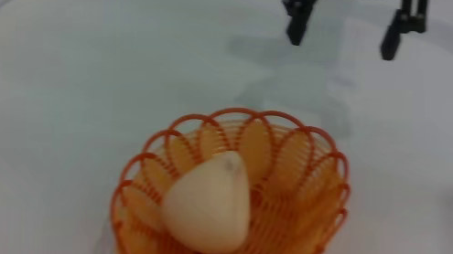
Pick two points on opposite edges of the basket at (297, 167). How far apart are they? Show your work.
Physical size ≈ 14.6 cm
Opposite edges: (113, 229), (348, 187)
Size in pixels = √((348 - 113)² + (229 - 187)²) = 239 px
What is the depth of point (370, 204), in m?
0.400
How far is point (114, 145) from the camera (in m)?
0.451
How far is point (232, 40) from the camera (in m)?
0.605
